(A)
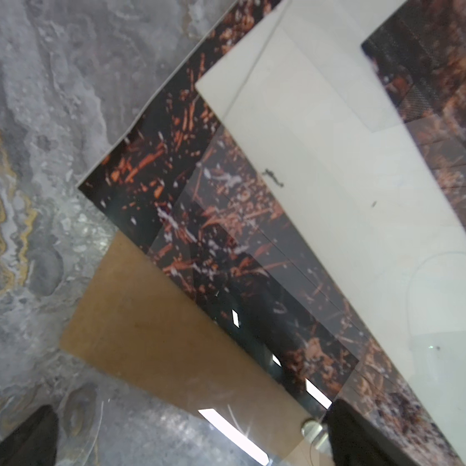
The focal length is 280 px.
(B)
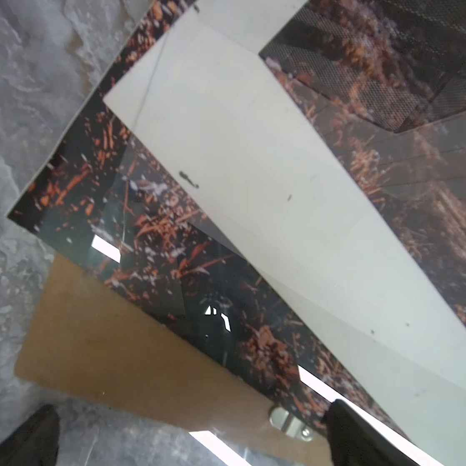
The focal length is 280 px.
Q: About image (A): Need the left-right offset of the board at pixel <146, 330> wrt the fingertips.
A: 15 millimeters to the left to line up with the board at pixel <146, 330>.
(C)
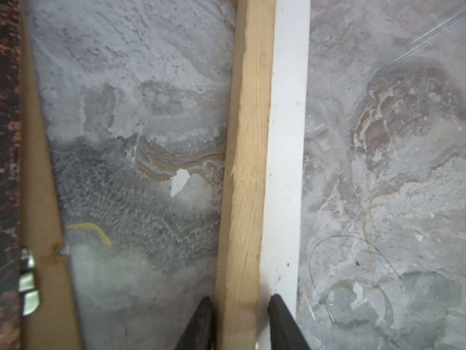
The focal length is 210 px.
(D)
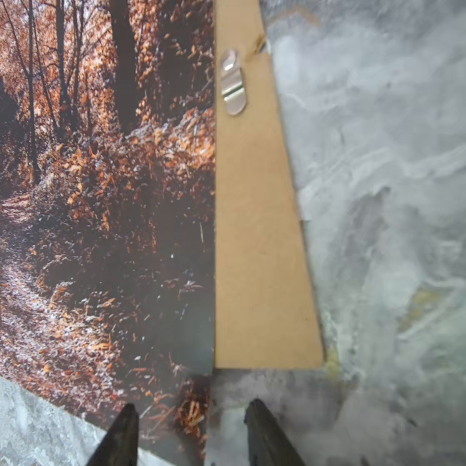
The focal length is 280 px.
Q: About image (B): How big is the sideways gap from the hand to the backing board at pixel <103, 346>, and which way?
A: 30 millimeters to the left, roughly.
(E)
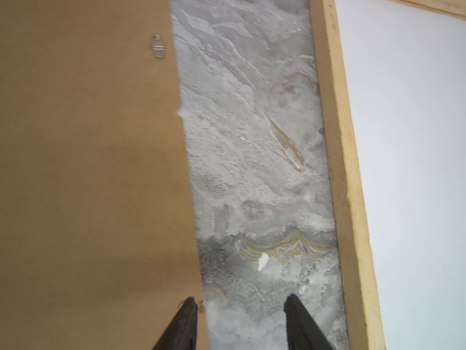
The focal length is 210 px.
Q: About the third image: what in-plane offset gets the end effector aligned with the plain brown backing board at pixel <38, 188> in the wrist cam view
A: Translate 78 millimeters to the left and 51 millimeters up.
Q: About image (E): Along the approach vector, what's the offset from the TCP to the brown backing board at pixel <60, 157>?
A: About 77 millimeters, forward only.
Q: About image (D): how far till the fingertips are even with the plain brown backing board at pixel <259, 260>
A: Estimated 21 millimeters.
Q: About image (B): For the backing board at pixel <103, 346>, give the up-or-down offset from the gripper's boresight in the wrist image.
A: 16 millimeters up relative to the gripper axis.
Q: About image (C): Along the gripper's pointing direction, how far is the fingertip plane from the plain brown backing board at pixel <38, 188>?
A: 12 millimeters in the pointing direction.
